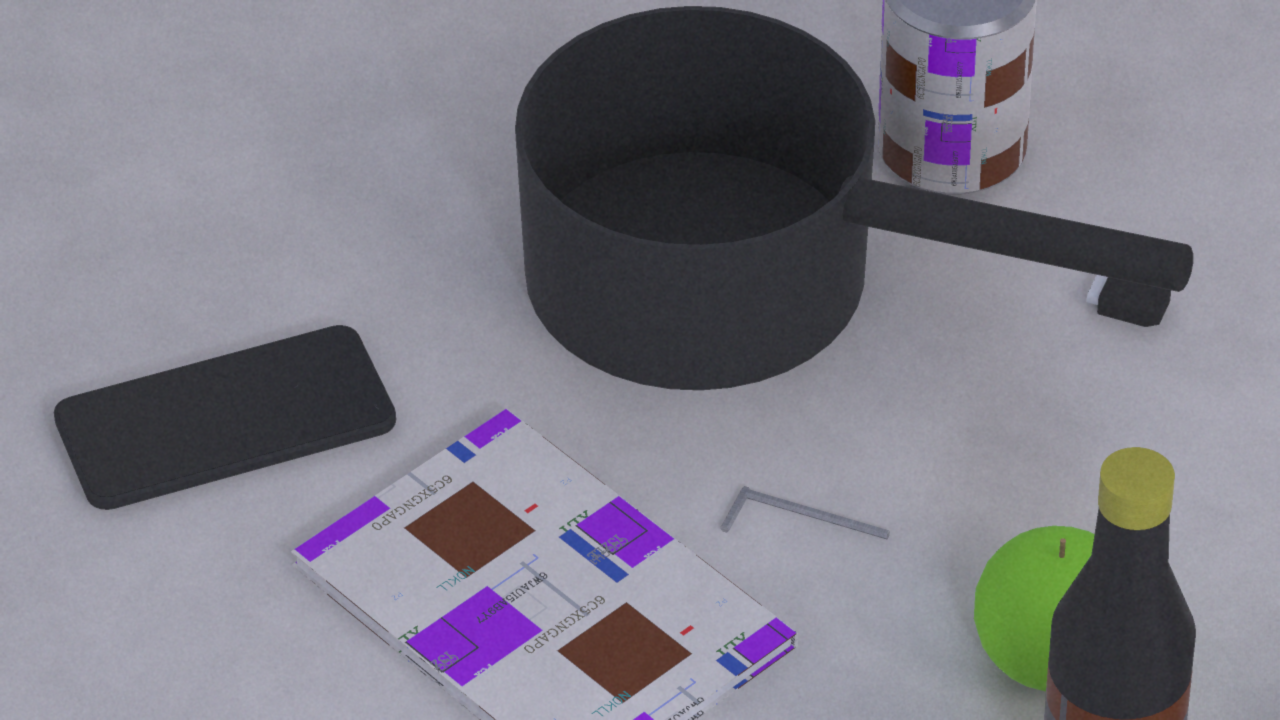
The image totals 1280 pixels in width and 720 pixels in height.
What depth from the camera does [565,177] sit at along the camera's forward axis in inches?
97.96

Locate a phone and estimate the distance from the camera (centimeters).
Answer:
(223, 417), 238.4 centimeters

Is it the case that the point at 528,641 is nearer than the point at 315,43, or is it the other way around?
the point at 528,641

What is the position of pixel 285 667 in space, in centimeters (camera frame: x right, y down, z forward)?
(-15.9, 13.8, 228.5)

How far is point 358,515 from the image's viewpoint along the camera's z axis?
7.667 ft

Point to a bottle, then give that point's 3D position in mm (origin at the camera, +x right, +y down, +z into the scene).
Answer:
[1124, 607], at (198, 101, 2077)

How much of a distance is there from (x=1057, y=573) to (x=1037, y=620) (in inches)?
0.90

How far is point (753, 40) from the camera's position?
2461 mm

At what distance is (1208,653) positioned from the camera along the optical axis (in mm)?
2287

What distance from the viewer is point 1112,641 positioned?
2.085m

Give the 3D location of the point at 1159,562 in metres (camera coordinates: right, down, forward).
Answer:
(0.211, 0.082, 2.068)

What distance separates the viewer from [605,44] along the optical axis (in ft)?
8.053

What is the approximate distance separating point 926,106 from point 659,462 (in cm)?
23.0

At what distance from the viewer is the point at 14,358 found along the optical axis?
2.425 m

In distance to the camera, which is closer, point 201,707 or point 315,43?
point 201,707

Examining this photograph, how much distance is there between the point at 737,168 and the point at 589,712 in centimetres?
36.6

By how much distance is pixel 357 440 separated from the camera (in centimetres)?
238.1

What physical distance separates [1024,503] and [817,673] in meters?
0.143
